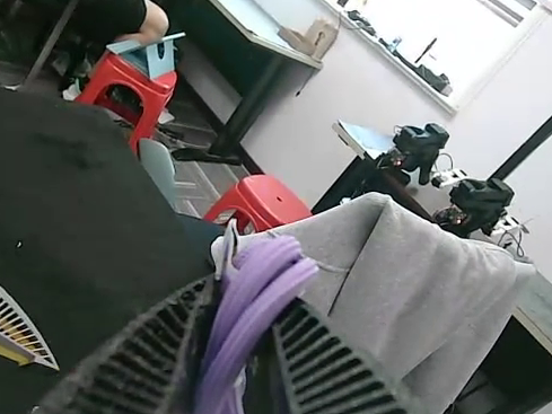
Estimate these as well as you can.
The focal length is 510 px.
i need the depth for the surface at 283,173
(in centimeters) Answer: The surface at 283,173 has a depth from the camera of 271.8 centimeters.
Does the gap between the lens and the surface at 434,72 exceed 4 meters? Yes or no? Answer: no
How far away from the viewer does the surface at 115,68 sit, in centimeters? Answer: The camera sees the surface at 115,68 at a depth of 171.0 centimeters.
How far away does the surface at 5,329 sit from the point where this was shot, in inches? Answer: The z-distance from the camera to the surface at 5,329 is 9.8 inches.
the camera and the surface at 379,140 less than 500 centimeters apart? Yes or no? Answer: yes
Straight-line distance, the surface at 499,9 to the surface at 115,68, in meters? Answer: Straight-line distance, the surface at 499,9 to the surface at 115,68: 1.572 meters.
